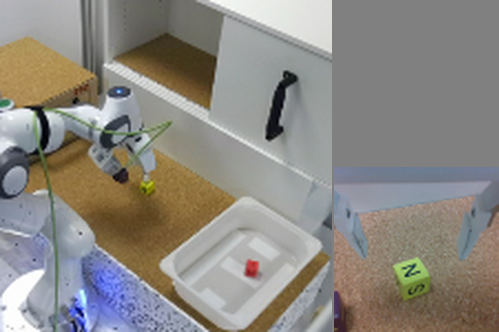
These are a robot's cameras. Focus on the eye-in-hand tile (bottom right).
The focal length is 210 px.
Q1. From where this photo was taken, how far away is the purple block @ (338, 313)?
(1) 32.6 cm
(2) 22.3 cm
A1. 2

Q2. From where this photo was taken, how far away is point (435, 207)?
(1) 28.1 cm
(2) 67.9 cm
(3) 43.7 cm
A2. 3

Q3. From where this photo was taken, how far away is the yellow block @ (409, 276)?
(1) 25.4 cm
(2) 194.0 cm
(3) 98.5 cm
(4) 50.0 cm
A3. 1

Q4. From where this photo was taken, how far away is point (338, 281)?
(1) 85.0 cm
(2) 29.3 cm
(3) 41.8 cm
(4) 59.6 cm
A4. 2

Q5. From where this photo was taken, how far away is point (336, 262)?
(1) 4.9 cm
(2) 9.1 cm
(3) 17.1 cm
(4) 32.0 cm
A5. 4

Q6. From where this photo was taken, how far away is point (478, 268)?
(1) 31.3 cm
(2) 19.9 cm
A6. 1

